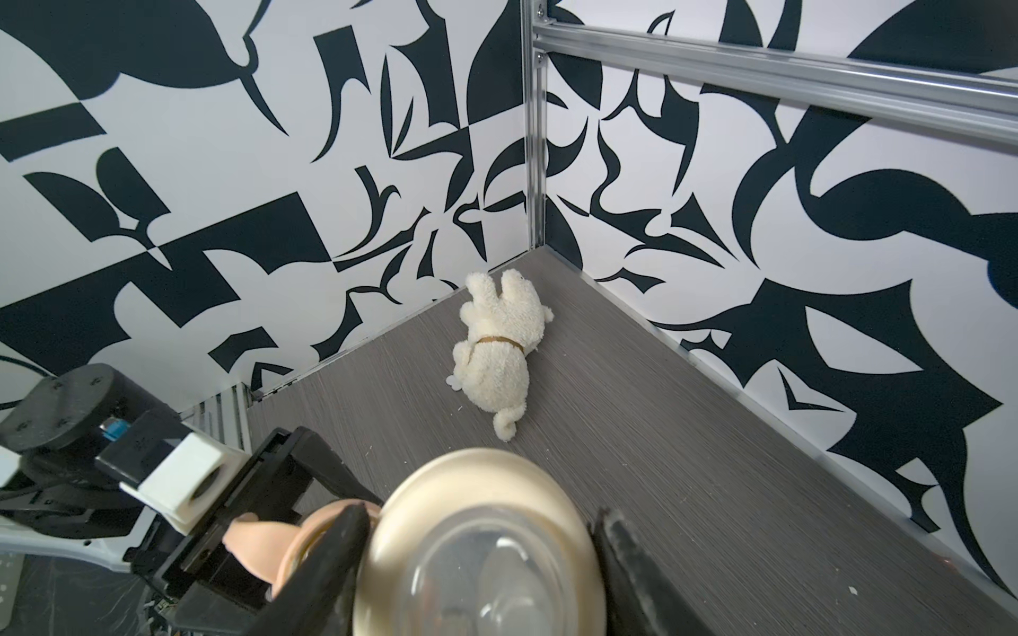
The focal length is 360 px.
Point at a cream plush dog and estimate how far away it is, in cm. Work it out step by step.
Position in the image: (503, 321)
Opposite edges: (477, 405), (517, 271)
Apparent span = √((517 - 477)² + (405 - 271)²) = 140 px
Physical span ≈ 23.3 cm
Distance = focal length · physical span / apparent span = 360 · 23.3 / 140 = 59.9 cm
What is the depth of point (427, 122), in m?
0.630
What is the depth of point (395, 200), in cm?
67.8
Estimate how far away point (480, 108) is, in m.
0.667
